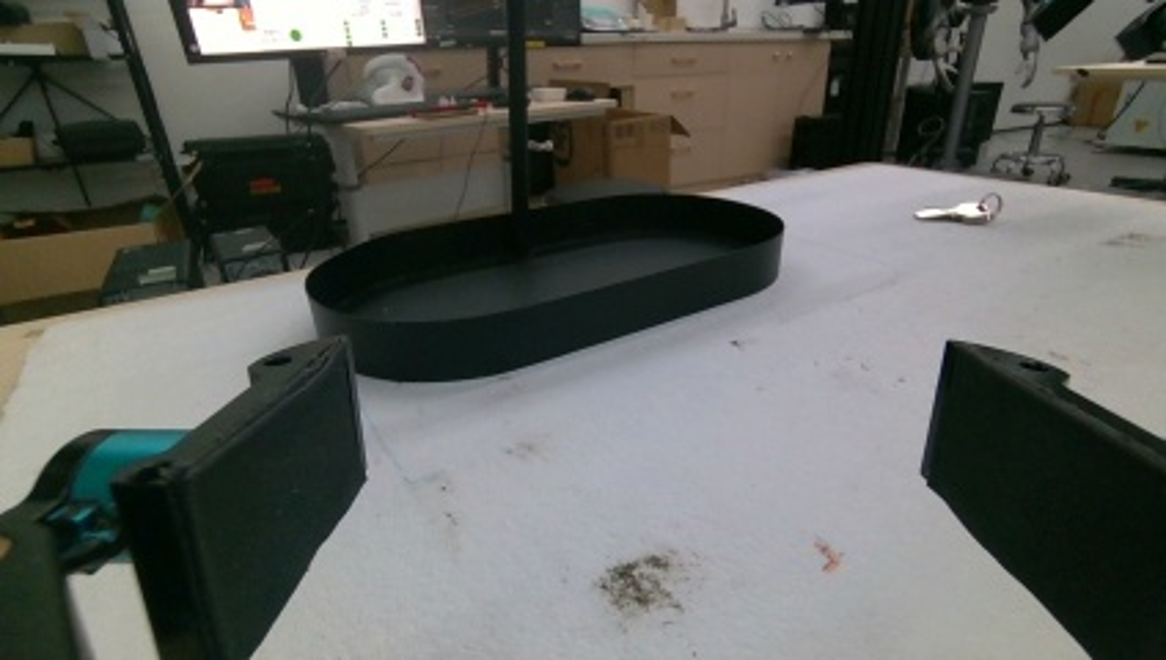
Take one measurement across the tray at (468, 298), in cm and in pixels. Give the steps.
Physical size ≈ 25.3 cm
Edge pixels: (318, 325), (779, 246)
Size in pixels = √((779 - 318)² + (325 - 246)²) = 468 px
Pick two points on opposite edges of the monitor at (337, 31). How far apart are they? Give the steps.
Physical size ≈ 59.4 cm
Edge pixels: (180, 31), (424, 31)
Size in pixels = 424 - 180 = 244 px
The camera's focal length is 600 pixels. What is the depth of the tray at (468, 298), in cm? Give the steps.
Distance = focal length × physical size / size in pixels = 600 × 25.3 / 468 = 32.4 cm
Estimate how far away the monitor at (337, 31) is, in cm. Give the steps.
Distance = focal length × physical size / size in pixels = 600 × 59.4 / 244 = 146.1 cm
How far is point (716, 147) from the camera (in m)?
3.171
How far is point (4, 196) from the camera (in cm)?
229.4
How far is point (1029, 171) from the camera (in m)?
3.343
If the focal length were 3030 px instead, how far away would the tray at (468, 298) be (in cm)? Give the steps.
Distance = focal length × physical size / size in pixels = 3030 × 25.3 / 468 = 163.8 cm
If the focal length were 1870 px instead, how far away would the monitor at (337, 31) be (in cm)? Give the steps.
Distance = focal length × physical size / size in pixels = 1870 × 59.4 / 244 = 455.2 cm
